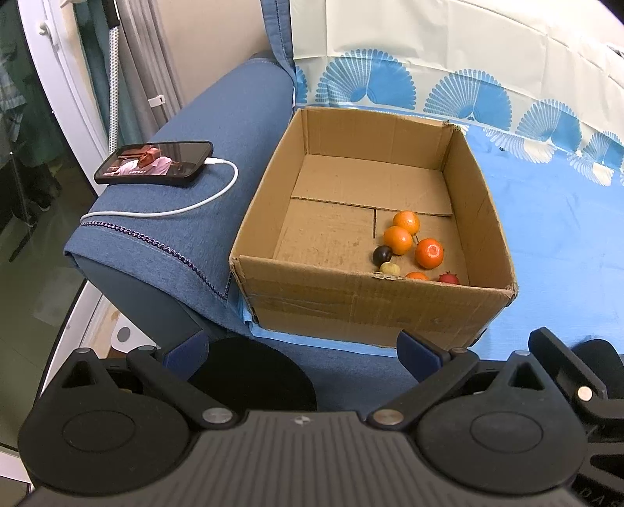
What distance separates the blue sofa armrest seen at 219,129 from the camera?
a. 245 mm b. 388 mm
b
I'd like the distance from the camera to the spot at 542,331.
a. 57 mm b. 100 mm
b
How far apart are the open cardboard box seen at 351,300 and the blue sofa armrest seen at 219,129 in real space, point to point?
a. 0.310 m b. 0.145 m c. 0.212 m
a
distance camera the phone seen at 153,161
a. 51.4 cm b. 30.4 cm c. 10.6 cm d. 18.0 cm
b
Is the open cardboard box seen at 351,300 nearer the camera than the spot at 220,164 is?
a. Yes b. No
a
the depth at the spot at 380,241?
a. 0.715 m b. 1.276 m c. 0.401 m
c
